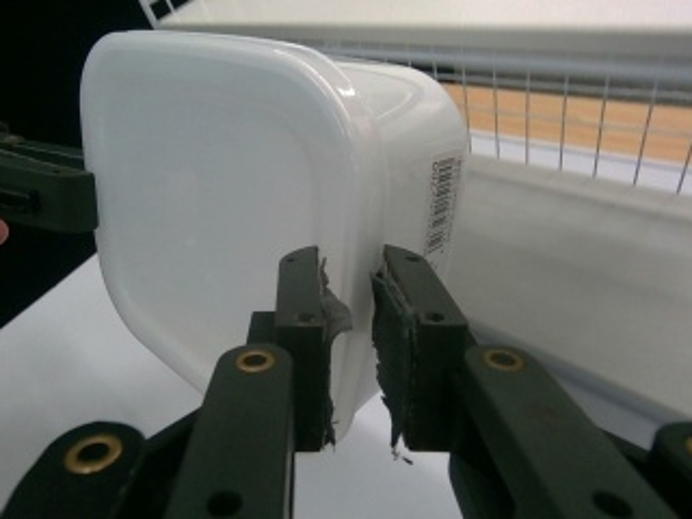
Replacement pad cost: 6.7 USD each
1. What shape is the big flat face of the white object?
It's roughly a square with rounded corners.
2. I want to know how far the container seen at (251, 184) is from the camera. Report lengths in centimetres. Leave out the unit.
12.8
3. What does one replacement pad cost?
One replacement pad costs 6.7 USD.
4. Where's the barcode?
The barcode is on the side of the white container.
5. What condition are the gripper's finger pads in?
The pads are torn and ragged along their edges.
